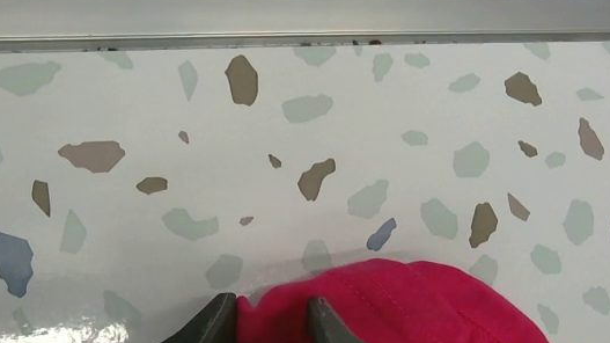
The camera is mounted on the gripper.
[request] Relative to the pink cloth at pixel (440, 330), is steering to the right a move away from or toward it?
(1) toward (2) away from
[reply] 1
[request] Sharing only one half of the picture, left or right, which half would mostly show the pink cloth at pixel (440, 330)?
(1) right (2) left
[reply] 1
